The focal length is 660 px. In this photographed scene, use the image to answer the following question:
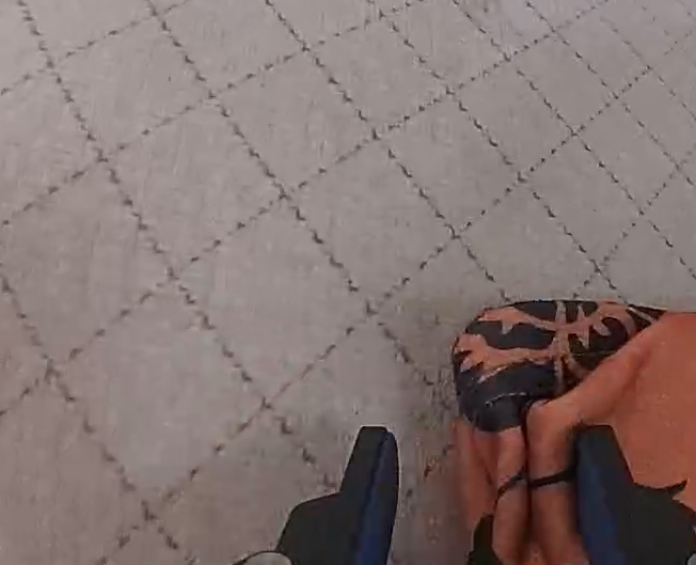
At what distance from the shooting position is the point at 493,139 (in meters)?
0.196

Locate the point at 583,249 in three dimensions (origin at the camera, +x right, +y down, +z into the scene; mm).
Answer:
(70, -10, 189)

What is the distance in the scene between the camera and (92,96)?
0.532 ft

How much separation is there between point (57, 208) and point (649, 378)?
0.466 ft

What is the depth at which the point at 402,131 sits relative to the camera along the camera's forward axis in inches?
7.36

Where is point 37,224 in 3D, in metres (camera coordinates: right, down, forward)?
(-0.075, -0.013, 0.144)

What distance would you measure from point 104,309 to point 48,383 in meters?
0.021

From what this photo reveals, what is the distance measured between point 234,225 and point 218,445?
5.3 centimetres

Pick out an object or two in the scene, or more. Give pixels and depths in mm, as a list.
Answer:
- pale quilted bed (107, 99): 163 mm

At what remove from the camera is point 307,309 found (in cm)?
15.6

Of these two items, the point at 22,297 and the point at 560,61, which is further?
the point at 560,61

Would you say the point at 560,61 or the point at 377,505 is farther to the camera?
the point at 560,61

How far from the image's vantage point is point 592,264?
187 millimetres

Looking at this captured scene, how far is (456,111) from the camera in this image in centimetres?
19.6

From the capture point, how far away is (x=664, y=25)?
0.263 meters

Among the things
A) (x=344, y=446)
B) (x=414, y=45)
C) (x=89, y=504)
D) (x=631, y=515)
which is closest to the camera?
(x=631, y=515)

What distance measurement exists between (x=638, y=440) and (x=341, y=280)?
3.12 inches

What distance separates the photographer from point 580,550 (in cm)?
10.8
